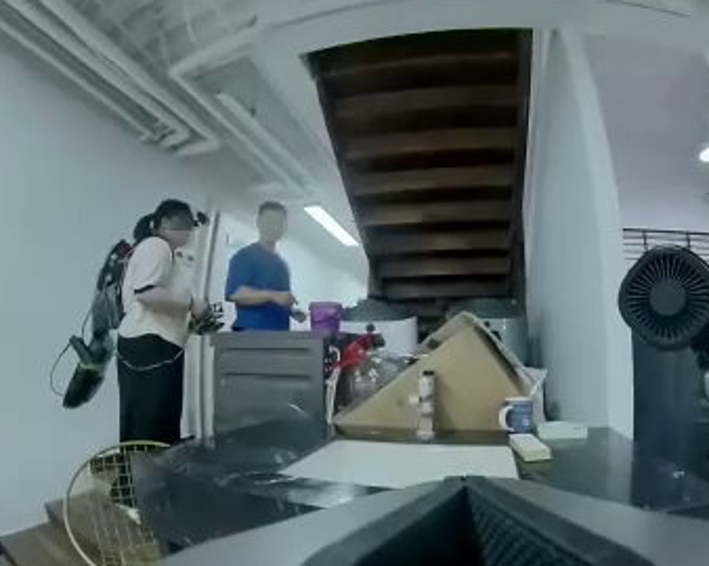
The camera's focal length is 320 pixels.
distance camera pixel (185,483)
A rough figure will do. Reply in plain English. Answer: Looks like 0.5 m.
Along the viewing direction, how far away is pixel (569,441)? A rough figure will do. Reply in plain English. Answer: Maybe 0.5 m.
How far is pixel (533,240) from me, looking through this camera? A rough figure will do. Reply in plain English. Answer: Estimated at 2.2 m.
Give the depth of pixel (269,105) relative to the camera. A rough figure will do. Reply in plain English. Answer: Somewhere near 2.4 m.
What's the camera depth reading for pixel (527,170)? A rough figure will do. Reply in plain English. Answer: 2.2 m, roughly.
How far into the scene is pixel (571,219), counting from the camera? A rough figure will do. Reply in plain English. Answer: 1.2 m.
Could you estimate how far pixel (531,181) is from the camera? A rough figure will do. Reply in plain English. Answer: The camera is 2.2 m from pixel (531,181).
